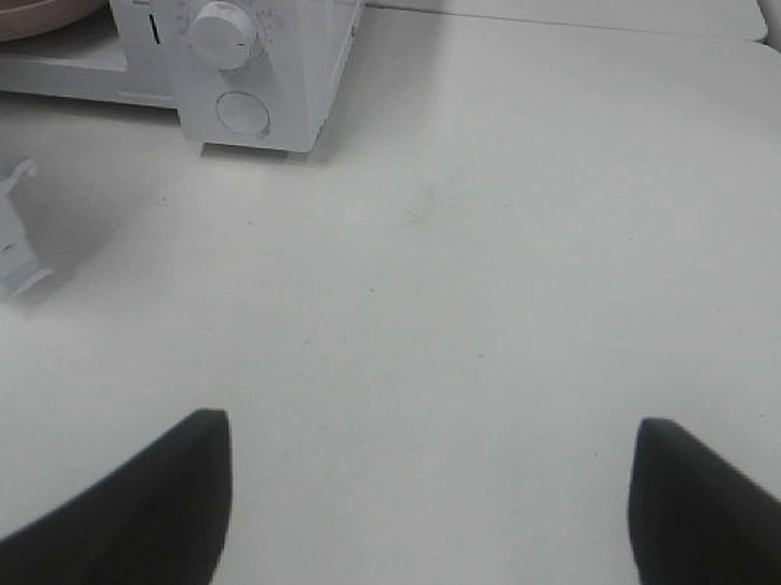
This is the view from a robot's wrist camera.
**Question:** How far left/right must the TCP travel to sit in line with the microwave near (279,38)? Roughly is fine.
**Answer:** Left: 92 mm.

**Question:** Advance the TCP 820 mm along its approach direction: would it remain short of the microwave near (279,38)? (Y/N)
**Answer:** N.

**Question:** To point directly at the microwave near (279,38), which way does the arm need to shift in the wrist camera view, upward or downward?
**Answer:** Up.

